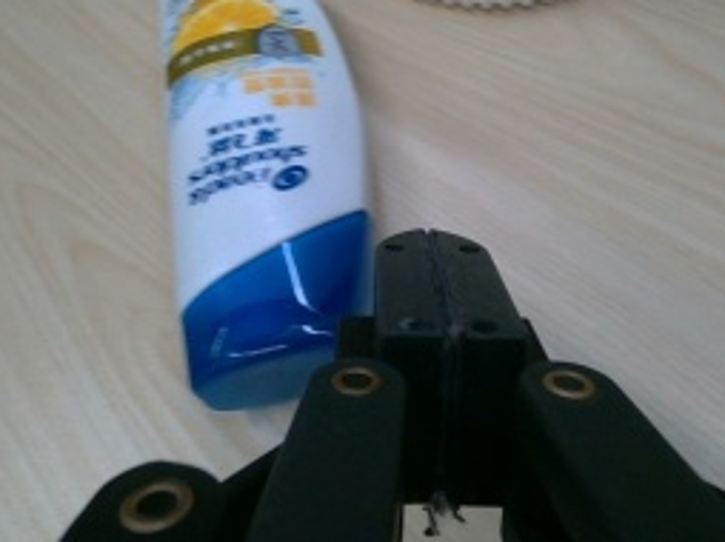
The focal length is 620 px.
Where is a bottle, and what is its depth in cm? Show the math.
Location: (252, 161)
Endpoints: (171, 179), (365, 168)
Span in pixels = sqrt((365 - 171)^2 + (179 - 168)^2) = 194 px
True span ≈ 5.4 cm
Distance = focal length * true span / span in pixels = 620 * 5.4 / 194 = 17.3 cm
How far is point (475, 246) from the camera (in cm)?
10.2
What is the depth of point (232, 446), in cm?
16.1
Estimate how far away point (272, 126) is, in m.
0.172
